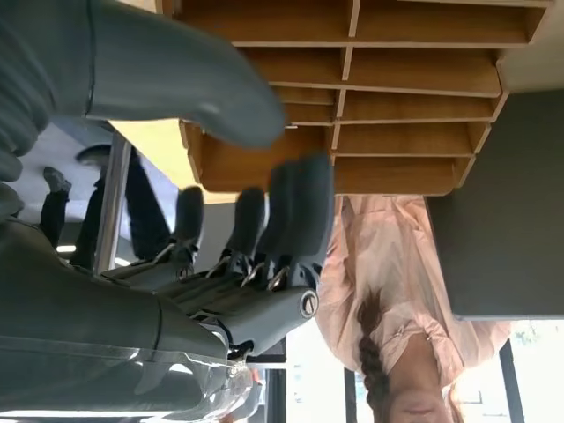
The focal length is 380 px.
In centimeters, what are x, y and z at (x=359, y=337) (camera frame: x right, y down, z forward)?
(17.6, 28.9, 86.6)

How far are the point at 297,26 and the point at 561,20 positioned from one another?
9.36 inches

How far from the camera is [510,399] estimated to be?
2970mm

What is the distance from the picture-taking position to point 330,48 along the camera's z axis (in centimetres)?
23.0

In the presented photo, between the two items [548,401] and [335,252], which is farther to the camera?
[548,401]

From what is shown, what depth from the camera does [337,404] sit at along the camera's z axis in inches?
123.08

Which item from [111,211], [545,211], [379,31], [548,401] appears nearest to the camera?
[379,31]

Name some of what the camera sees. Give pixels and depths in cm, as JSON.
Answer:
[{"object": "box", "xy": [397, 98], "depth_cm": 24.6}]

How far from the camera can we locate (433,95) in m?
0.246

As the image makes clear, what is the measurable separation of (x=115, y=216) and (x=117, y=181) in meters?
0.149

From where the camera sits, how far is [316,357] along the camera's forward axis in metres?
3.286

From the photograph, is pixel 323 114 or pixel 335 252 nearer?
pixel 323 114

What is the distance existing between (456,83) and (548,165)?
13.7cm

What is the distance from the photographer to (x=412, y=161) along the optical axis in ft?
0.953

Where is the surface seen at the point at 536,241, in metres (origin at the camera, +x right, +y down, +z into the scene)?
(0.174, 0.021, 0.259)

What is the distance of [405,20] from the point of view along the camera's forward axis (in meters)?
0.211

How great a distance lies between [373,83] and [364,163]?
0.244 ft

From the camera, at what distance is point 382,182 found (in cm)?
28.4
